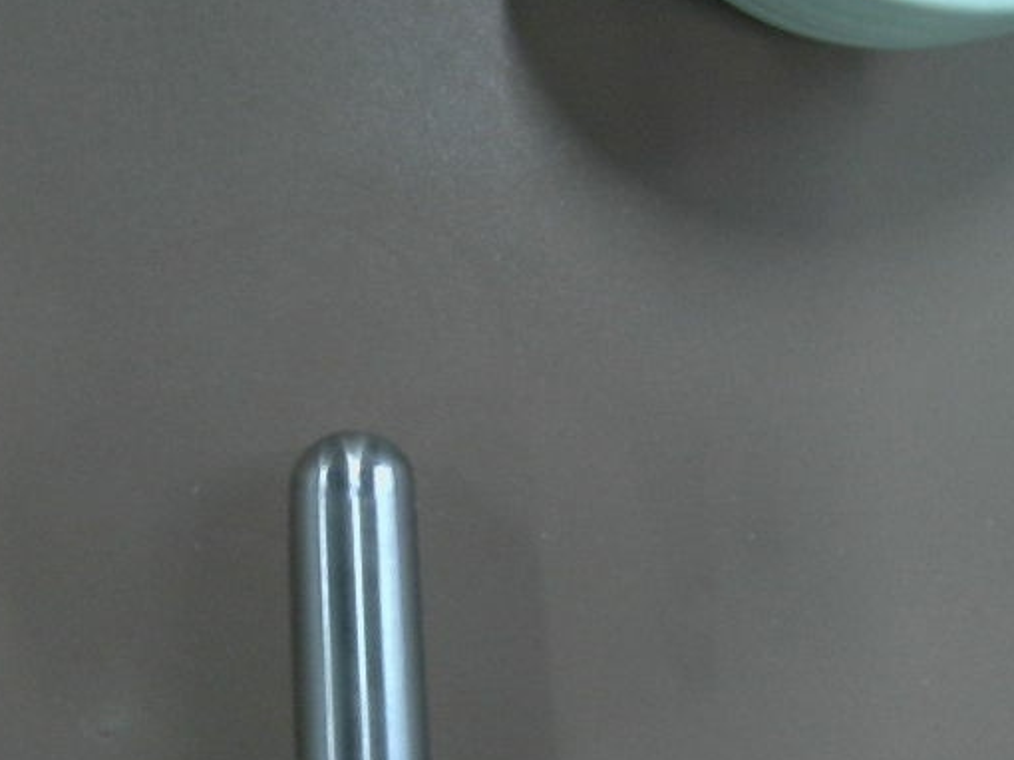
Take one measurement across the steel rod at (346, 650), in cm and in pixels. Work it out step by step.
Physical size ≈ 2.4 cm
Edges: (294, 652), (419, 648)
Size in the image = sqrt((419 - 294)^2 + (652 - 648)^2) = 125 px
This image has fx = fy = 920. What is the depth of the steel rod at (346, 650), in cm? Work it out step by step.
Depth = focal length * physical size / size in the image = 920 * 2.4 / 125 = 17.7 cm
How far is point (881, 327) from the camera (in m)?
0.21
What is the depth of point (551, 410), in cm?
20.0
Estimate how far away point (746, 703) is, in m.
0.20
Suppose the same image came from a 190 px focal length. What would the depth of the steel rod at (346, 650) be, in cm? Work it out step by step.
Depth = focal length * physical size / size in the image = 190 * 2.4 / 125 = 3.6 cm
